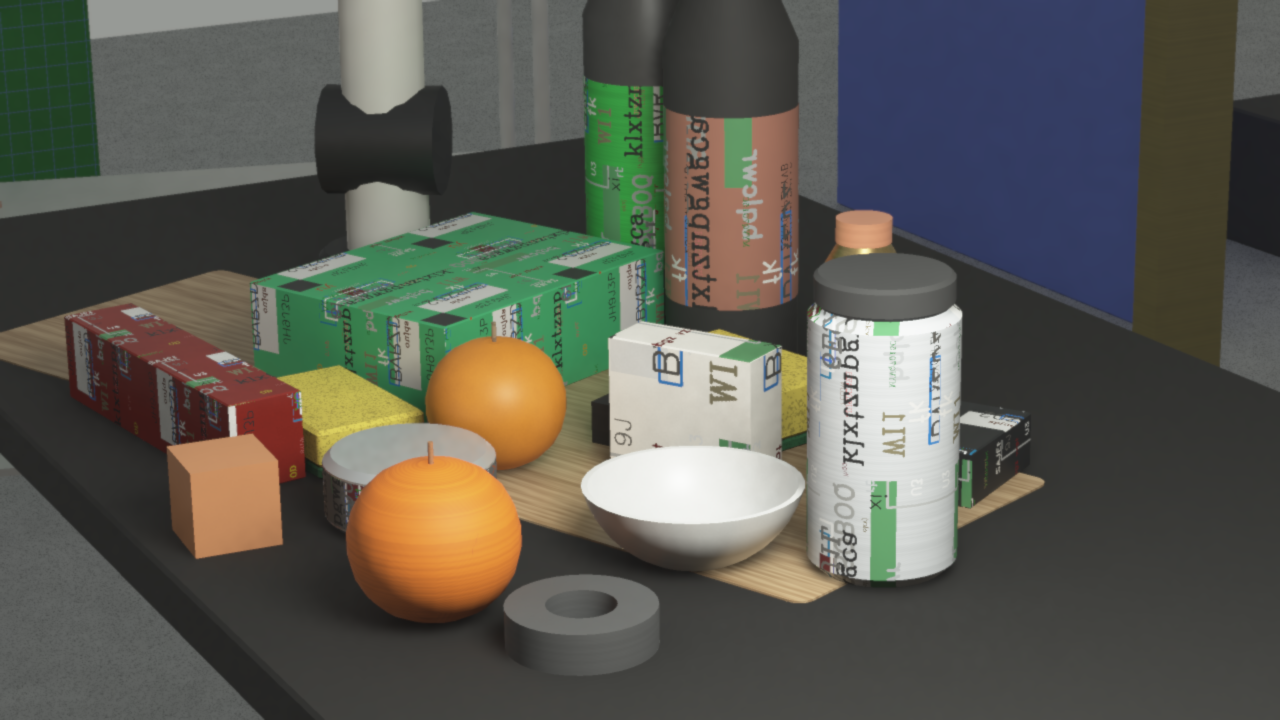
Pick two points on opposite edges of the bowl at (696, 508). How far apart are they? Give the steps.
Physical span: about 9.5 cm
Edge pixels: (589, 508), (795, 508)
Span in the image = 795 - 589 = 206 px
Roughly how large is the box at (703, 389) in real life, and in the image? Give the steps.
Physical span: about 8.9 cm
Edge pixels: (609, 389), (781, 390)
Span in the image = sqrt((781 - 609)^2 + (390 - 389)^2) = 172 px
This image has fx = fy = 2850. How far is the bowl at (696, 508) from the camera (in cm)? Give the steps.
Depth = focal length * physical span / span in the image = 2850 * 9.5 / 206 = 131.4 cm
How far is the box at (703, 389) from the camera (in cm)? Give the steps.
Depth = focal length * physical span / span in the image = 2850 * 8.9 / 172 = 147.5 cm
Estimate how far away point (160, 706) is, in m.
2.834
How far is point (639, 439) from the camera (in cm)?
144.5
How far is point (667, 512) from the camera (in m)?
1.385
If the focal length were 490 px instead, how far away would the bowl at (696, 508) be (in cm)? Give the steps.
Depth = focal length * physical span / span in the image = 490 * 9.5 / 206 = 22.6 cm
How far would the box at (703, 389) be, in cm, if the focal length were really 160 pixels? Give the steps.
Depth = focal length * physical span / span in the image = 160 * 8.9 / 172 = 8.3 cm
